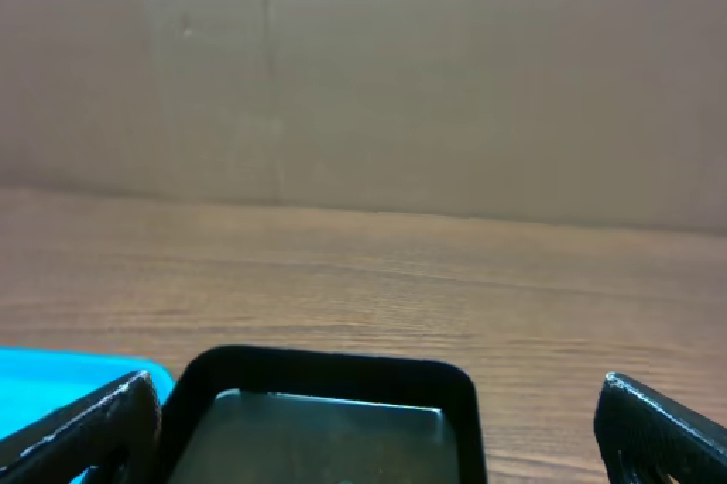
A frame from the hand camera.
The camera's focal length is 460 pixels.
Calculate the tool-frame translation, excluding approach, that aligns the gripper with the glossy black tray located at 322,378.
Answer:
Left 0.037 meters / down 0.155 meters.
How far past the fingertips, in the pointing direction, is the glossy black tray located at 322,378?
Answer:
0.172 meters.
